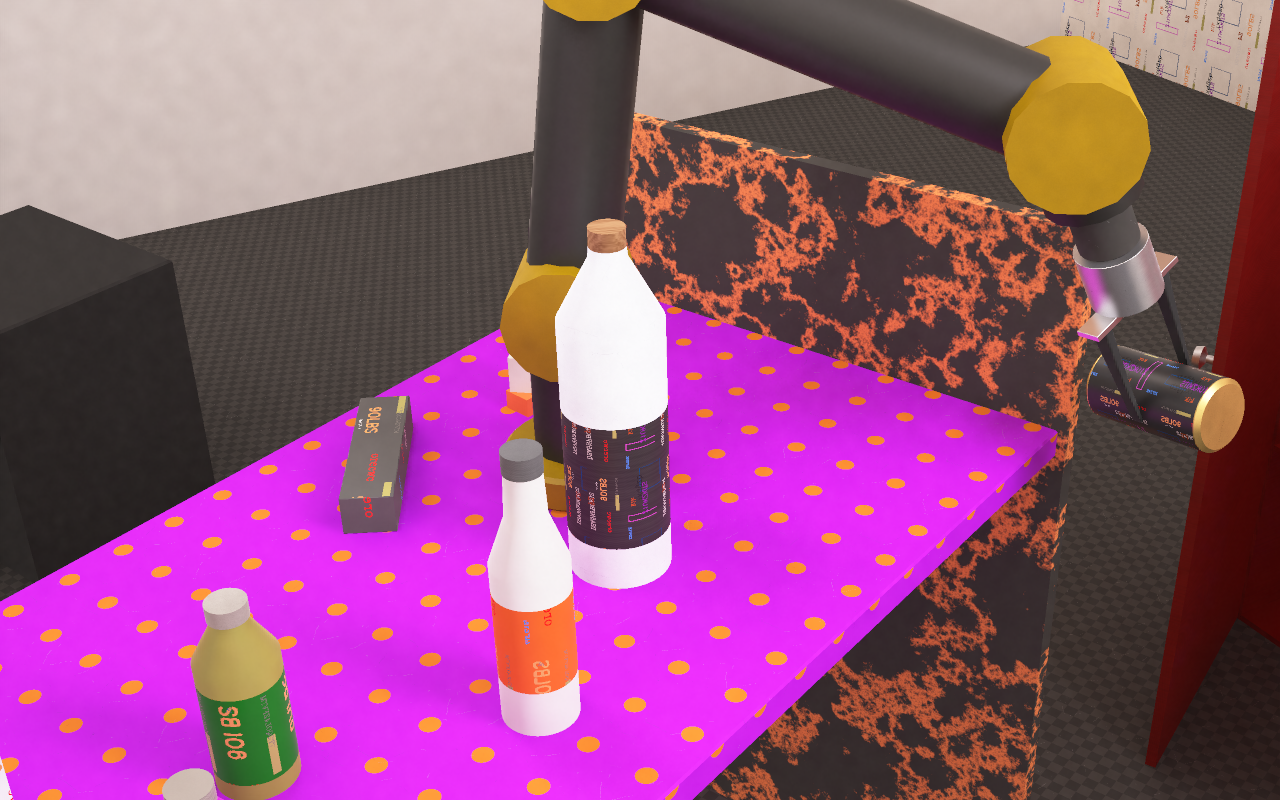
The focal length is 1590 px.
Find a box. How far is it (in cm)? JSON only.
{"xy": [376, 465], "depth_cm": 144.6}
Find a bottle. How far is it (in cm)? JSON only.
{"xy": [614, 417], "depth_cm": 125.3}
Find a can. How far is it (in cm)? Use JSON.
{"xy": [1170, 400], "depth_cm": 134.5}
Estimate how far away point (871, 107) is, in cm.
441.8
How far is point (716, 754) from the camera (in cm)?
116.6
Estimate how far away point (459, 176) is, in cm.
406.0
